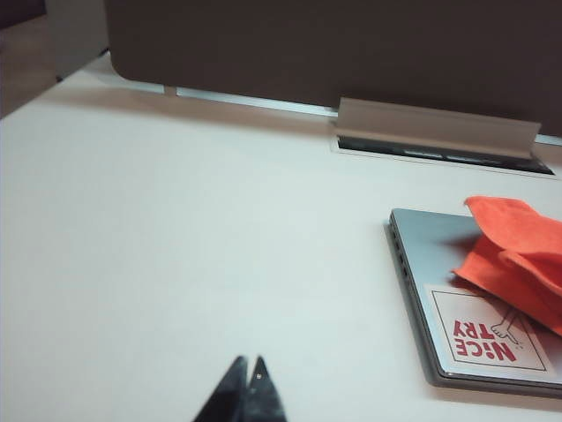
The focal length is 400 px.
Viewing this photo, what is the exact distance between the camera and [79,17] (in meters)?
2.937

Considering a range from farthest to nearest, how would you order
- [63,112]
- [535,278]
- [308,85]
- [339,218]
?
[308,85] → [63,112] → [339,218] → [535,278]

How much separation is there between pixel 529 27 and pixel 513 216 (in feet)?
1.338

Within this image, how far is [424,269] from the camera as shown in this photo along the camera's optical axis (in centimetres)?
40.8

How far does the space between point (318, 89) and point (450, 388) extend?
1.865 feet

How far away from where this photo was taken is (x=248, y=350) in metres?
0.329

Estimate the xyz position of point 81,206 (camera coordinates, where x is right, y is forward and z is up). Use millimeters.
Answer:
(-228, 465, 6)

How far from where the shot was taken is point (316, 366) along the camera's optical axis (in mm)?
323

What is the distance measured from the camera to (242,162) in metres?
0.594

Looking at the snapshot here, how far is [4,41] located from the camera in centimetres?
341.0

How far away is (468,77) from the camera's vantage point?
71.6 centimetres

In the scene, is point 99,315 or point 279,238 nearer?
point 99,315

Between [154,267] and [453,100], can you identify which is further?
[453,100]

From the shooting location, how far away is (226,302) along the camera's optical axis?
1.213 ft

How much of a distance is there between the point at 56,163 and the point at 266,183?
0.275m

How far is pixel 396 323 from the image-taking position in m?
0.370

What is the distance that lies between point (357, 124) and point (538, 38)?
0.328 metres

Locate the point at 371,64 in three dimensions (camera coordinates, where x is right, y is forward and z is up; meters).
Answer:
(0.162, 0.713, 0.260)

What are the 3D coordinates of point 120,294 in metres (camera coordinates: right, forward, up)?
(-0.144, 0.365, -0.075)

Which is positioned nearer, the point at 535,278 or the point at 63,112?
the point at 535,278

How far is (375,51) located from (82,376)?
645mm

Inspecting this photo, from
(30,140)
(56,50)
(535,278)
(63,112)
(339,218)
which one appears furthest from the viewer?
(56,50)

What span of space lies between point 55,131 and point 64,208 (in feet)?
0.696
